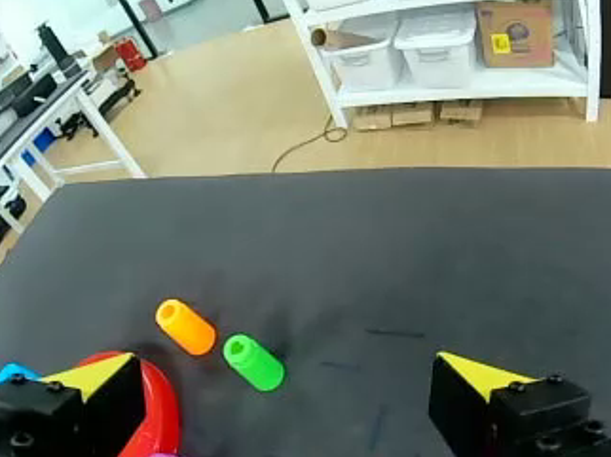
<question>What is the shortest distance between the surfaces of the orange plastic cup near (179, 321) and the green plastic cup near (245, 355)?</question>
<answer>6.0cm</answer>
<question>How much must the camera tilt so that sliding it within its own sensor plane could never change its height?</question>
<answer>47 deg</answer>
